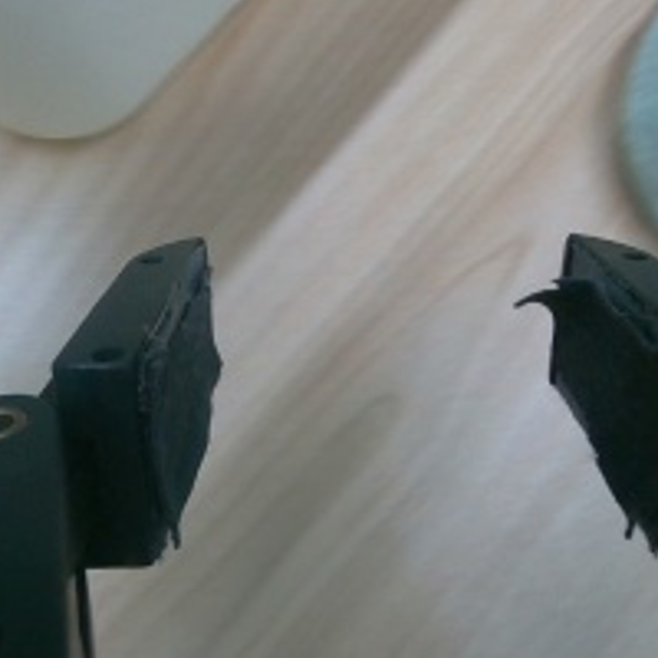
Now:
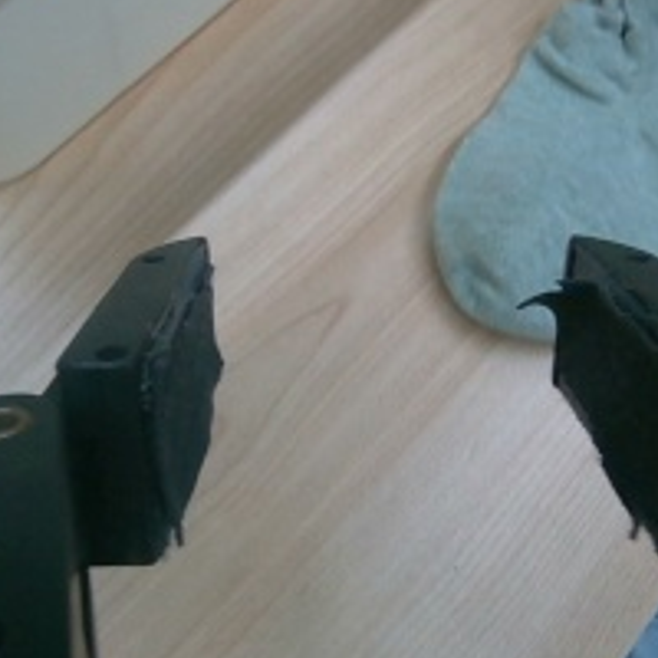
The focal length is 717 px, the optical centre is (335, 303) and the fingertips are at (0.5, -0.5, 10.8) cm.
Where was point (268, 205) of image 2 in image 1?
[416, 135]
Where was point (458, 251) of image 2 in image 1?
out of view
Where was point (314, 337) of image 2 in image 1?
[494, 286]
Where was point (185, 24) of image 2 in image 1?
out of view
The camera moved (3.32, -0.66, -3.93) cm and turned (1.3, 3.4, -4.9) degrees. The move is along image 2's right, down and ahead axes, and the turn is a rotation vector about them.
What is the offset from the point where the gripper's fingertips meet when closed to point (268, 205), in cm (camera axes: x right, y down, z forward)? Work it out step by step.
Same point in image 1: (416, 135)
Lens distortion: small
Without the rotation = (416, 135) rotated by (-1.3, -3.4, 4.9) degrees = (386, 159)
Shift in x = 386 - 268 = 118 px
Pixels from centre = 386 - 335 = 51 px
Depth = (focal length * move right - pixels from centre * move ahead) / shift = (717 * 3.32 - 51 * (-3.93)) / 118 = (2380.44 - (-200.43)) / 118 = 2580.87 / 118 = 21.9 cm
Right of the camera = (x - centre x) * depth / focal length = (268 - 335) * 21.9 / 717 = -2.0 cm
Down from the camera = (y - centre y) * depth / focal length = (205 - 303) * 21.9 / 717 = -3.0 cm
From the fingertips = (right, down, depth) - fingertips = (-2.0, -3.0, 21.9) - (0.5, -0.5, 10.8) = (-2.5, -2.5, 11.1) cm
Between the fingers? no
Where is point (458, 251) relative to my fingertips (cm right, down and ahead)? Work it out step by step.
Same point in image 1: out of view, so can't triangulate
Depth by eye: about 22.0 cm
Right of the camera = (x - centre x) * depth / focal length = (458 - 335) * 22.0 / 717 = 3.8 cm
Down from the camera = (y - centre y) * depth / focal length = (251 - 303) * 22.0 / 717 = -1.6 cm
From the fingertips = (right, down, depth) - fingertips = (3.8, -1.6, 22.0) - (0.5, -0.5, 10.8) = (3.3, -1.1, 11.2) cm
Between the fingers? no
